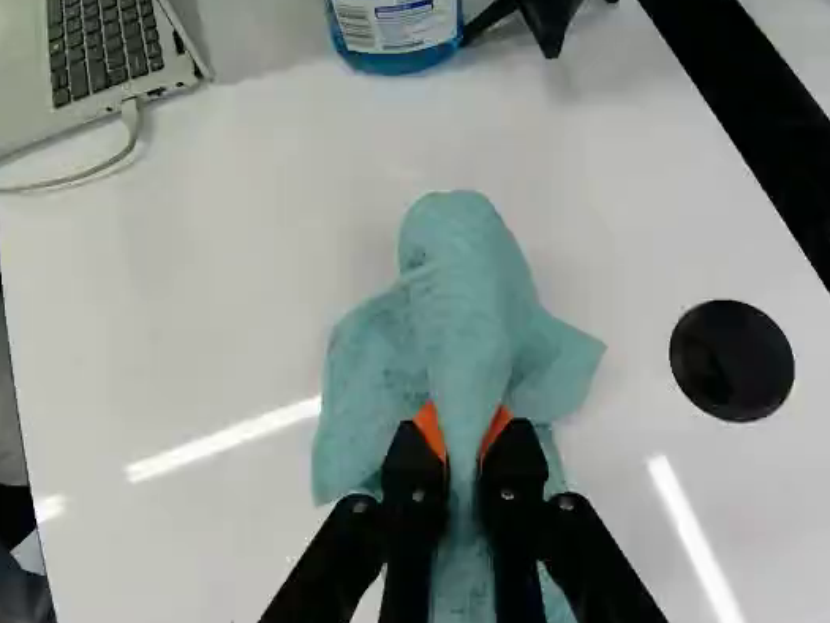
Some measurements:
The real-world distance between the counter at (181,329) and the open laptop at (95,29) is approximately twelve inches.
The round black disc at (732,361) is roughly four inches across.
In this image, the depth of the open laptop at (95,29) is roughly thirteen inches.
